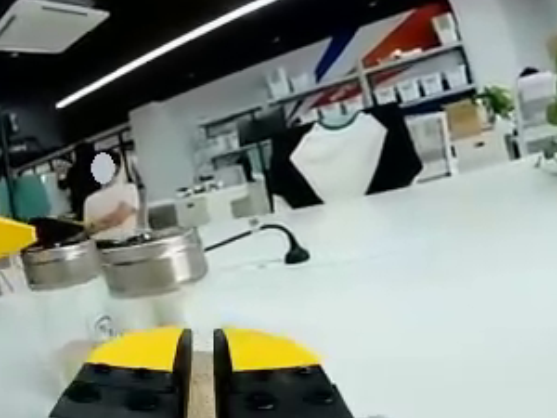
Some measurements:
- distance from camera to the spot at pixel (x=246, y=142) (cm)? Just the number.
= 431.4
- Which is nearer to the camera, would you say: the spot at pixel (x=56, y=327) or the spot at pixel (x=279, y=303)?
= spot at pixel (x=56, y=327)
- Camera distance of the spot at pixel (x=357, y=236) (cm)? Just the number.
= 64.1
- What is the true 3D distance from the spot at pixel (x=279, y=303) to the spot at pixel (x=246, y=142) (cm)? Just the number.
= 400.6
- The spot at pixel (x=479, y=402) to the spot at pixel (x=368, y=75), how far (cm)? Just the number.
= 534.9
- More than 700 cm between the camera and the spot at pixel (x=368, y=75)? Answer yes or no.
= No
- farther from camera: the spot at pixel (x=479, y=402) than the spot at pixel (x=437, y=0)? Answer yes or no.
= No
